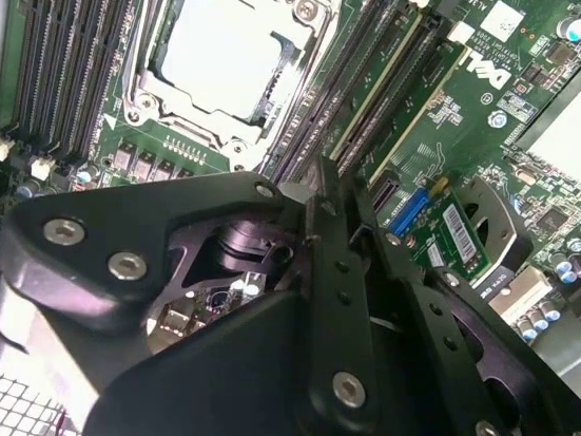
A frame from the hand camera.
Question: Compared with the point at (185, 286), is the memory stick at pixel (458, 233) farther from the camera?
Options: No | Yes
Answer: Yes

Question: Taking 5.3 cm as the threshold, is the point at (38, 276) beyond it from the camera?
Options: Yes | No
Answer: Yes

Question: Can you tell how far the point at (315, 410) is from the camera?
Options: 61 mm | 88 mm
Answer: 61 mm

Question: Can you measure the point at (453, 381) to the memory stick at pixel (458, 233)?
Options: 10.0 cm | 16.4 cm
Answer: 10.0 cm

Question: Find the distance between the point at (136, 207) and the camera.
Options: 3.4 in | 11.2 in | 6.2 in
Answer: 3.4 in

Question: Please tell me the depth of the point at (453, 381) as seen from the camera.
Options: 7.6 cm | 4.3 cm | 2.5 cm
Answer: 7.6 cm

